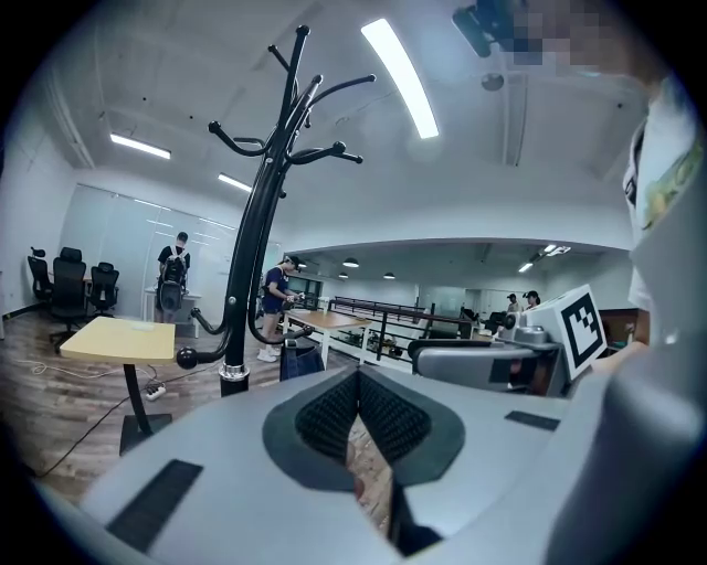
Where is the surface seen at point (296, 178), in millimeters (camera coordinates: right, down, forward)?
(-1261, -2263, 3180)

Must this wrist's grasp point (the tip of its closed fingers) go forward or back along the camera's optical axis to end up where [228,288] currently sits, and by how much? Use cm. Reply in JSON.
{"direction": "forward", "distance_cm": 10.6}

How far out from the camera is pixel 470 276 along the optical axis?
4.902 m

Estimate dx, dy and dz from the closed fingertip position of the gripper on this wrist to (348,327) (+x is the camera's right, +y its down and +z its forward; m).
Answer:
(-0.091, 0.574, 2.136)

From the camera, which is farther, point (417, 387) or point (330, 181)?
point (330, 181)

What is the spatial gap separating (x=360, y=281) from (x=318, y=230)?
2.370 meters

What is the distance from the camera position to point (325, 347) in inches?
73.81

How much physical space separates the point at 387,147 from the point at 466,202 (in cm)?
146.2

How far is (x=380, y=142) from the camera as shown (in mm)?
2112

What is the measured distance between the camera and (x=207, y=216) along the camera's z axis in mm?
2865

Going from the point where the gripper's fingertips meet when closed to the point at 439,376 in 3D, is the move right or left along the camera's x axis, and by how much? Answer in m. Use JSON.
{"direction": "right", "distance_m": 0.065}

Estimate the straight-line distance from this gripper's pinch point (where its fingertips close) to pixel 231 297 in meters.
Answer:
0.214

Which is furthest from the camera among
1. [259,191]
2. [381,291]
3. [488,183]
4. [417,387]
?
[381,291]

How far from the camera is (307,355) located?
0.966 ft

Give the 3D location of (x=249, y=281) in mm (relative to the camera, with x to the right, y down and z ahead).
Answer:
(-165, 0, 235)

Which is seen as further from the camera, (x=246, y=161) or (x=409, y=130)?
(x=246, y=161)

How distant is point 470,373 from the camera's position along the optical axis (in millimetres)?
110

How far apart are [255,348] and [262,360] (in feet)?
1.654

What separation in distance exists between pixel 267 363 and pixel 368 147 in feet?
11.845

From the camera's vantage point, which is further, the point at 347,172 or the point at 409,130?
the point at 347,172

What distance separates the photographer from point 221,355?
0.174 meters

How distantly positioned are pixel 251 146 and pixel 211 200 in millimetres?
1569

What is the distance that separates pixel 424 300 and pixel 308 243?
4.531 m

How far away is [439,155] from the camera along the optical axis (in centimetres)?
198.6

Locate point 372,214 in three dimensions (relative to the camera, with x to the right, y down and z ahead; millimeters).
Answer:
(329, -1214, 2866)

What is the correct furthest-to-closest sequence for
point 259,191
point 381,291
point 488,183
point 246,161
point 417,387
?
1. point 381,291
2. point 246,161
3. point 488,183
4. point 259,191
5. point 417,387

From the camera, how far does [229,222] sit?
333.0cm
